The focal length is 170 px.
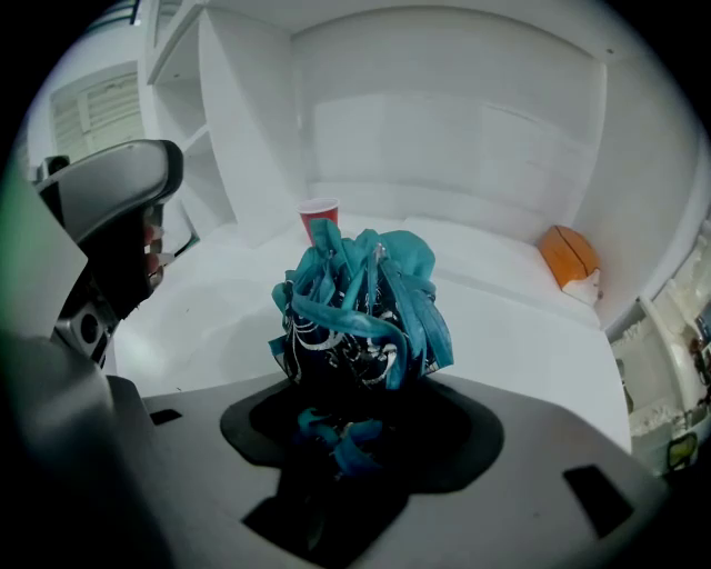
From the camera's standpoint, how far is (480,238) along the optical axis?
0.314m

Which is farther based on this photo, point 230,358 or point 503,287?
point 503,287

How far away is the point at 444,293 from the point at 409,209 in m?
0.256

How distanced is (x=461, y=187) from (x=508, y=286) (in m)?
0.239

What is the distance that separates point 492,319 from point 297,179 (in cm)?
50.2

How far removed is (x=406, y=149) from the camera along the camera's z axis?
11.84 inches

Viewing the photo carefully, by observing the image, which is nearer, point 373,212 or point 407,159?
point 407,159

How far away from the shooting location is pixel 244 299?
239mm

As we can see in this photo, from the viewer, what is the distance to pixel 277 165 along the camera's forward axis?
0.307m

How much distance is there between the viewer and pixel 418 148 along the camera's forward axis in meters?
0.290

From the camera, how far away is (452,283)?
0.242 metres

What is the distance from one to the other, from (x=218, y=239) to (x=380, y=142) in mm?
488

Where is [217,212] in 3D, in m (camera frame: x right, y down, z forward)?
(-0.449, -0.236, 0.418)

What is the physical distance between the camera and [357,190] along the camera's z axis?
0.402 m

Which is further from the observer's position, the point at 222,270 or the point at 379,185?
the point at 379,185

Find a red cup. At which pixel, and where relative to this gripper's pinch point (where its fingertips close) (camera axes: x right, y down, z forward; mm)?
(318, 212), offset (-53, -165, 131)

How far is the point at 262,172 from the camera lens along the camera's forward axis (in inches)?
11.20

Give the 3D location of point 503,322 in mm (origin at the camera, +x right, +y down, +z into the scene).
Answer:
(201, 50, 186)

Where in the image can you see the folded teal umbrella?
(362, 311)
